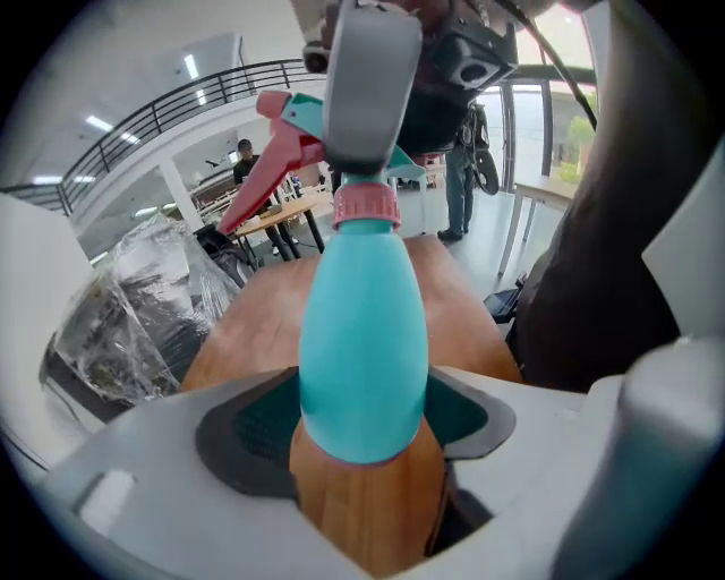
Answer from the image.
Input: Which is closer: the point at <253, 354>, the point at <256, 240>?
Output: the point at <253, 354>
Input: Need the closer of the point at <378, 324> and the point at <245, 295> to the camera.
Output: the point at <378, 324>
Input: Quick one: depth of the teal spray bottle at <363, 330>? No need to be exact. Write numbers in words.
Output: six centimetres
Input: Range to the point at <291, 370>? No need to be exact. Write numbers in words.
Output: eight centimetres
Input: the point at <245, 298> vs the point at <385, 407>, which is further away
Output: the point at <245, 298>
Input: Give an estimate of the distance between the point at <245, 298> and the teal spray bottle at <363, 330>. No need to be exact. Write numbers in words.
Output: forty-eight centimetres
